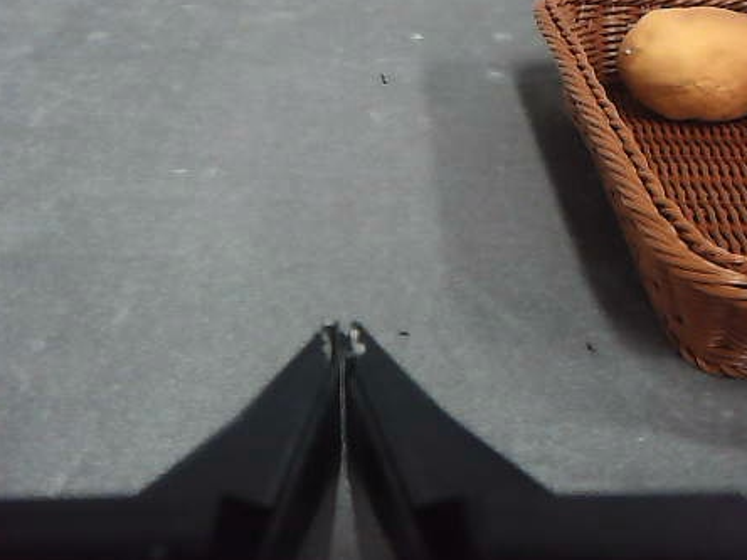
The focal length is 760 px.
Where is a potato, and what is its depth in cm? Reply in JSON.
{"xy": [702, 63], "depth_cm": 39.6}
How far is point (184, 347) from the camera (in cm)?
28.7
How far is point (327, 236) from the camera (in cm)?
34.8
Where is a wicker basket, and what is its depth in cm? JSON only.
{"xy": [746, 236], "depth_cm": 34.0}
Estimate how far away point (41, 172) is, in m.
0.386
